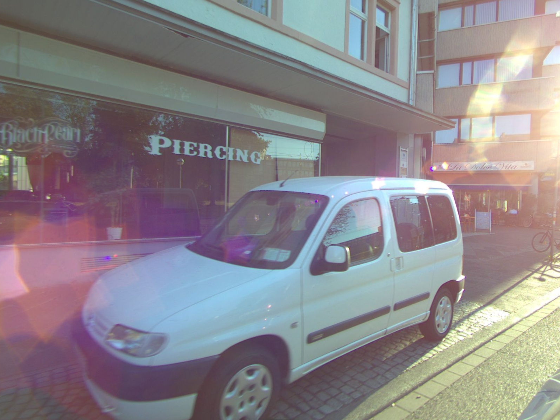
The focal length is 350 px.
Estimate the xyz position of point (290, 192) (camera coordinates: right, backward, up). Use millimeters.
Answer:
(96, -3104, 151)

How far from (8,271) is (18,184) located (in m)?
11.7

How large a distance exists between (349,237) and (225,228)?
4.07ft

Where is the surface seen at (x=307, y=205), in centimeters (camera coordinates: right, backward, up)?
(22, -284, 4)

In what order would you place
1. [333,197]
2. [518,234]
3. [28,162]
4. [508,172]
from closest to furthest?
1. [333,197]
2. [28,162]
3. [518,234]
4. [508,172]

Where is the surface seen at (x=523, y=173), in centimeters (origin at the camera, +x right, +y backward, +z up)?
(1596, -2270, 230)

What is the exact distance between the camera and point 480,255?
9878mm

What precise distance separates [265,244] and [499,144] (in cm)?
2472

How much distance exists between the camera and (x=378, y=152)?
452 inches

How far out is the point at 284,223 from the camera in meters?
2.74

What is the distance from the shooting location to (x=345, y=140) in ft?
42.5

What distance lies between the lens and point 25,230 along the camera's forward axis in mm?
7337

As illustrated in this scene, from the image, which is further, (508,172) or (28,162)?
(508,172)

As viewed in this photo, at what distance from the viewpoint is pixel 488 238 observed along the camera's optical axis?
13735 mm

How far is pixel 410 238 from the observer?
322 cm

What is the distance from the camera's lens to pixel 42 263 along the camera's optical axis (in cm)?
509

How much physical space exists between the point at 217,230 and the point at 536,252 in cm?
1187

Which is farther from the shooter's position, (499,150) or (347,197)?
(499,150)

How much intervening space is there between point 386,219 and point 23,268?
498cm

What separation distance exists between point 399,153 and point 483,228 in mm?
11230

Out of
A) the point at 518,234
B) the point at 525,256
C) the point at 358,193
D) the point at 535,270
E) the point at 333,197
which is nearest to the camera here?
the point at 333,197

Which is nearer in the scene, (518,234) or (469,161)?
(518,234)

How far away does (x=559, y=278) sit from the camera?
7.35m
